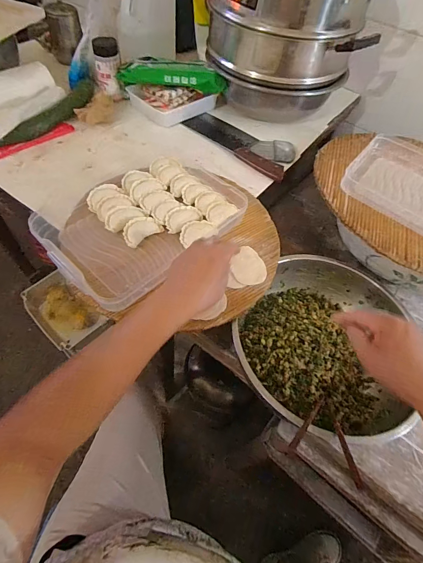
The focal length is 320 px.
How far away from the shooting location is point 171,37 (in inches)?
32.35

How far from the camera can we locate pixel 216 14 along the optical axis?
67.3 centimetres

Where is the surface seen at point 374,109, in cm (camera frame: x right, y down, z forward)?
(47.3, -50.2, 93.0)

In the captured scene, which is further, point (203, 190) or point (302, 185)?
point (302, 185)

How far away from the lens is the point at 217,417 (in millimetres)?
1061

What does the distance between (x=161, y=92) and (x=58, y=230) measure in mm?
423

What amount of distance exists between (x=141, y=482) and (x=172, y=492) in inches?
20.38

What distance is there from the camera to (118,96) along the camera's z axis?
77.4 centimetres

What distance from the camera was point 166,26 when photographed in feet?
2.609

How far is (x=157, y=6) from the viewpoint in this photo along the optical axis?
758 mm

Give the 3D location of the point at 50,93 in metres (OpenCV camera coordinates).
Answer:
(-0.358, -0.418, 0.709)

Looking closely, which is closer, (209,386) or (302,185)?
(302,185)

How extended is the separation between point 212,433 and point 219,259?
855mm

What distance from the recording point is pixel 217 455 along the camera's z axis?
105.0cm

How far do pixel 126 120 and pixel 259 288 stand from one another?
51.9 cm

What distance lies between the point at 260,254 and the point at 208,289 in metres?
0.183

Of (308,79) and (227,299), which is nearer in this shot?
(227,299)

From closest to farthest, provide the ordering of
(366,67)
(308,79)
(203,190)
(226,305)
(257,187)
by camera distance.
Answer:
1. (226,305)
2. (203,190)
3. (257,187)
4. (308,79)
5. (366,67)

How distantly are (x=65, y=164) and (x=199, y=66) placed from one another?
1.280 ft

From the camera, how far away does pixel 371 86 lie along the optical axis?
2.955 ft

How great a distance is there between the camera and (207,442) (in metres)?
1.052

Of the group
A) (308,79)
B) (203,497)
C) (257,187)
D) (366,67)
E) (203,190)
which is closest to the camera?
(203,190)

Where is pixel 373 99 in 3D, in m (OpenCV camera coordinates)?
(0.464, -0.522, 0.918)
